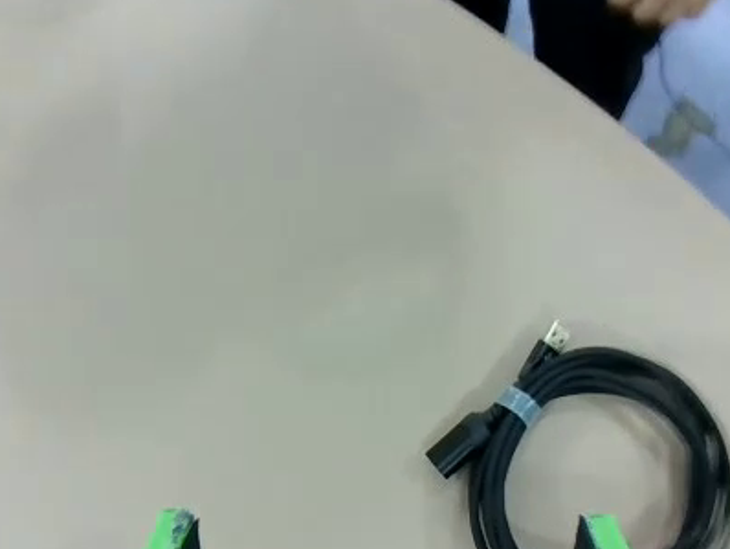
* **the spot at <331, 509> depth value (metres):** 0.296
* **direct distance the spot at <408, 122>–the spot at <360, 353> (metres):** 0.132
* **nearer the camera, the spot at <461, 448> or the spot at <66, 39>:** spot at <461, 448>
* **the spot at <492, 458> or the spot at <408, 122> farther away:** spot at <408, 122>
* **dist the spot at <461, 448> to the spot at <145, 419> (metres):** 0.154
